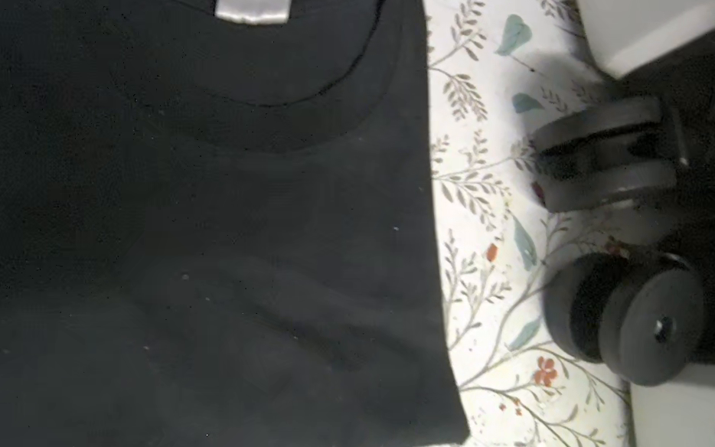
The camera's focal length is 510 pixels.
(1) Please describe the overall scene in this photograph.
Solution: A dark garment with a rounded neckline lies flat on the left, over a pale surface decorated with branches, leaves and small flowers. On the right, black mechanical parts extend into view beside white areas at the edge of the frame.
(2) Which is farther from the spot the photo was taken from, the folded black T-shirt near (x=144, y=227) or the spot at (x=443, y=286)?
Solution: spot at (x=443, y=286)
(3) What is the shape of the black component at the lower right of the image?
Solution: Round and disc-like
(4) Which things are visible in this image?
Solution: The image shows a dark shirt, a surface with a botanical print, black mechanical parts and white areas at the right edge.
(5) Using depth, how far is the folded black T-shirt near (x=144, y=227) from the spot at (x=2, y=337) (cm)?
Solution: 6
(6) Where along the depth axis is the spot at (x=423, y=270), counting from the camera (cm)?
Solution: 26
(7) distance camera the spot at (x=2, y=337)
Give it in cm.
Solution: 16
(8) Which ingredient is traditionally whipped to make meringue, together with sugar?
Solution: Egg whites
